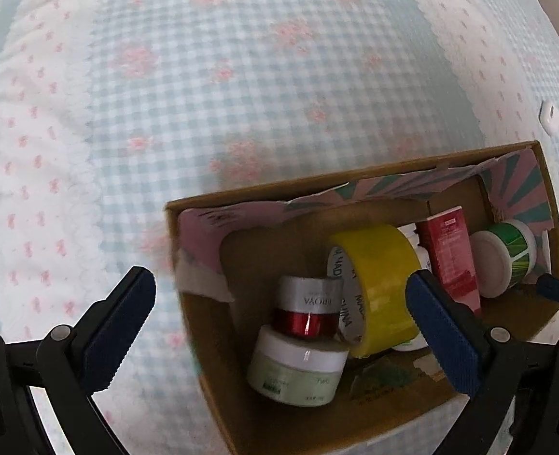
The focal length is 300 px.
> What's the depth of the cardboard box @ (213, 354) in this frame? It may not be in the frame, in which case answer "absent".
15.8 centimetres
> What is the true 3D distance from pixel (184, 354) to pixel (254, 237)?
11.5 centimetres
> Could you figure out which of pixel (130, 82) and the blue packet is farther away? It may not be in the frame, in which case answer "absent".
absent
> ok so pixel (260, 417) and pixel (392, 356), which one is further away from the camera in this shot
pixel (392, 356)
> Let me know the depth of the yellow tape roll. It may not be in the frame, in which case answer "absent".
17.1 centimetres
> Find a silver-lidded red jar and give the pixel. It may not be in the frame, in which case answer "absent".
(308, 308)
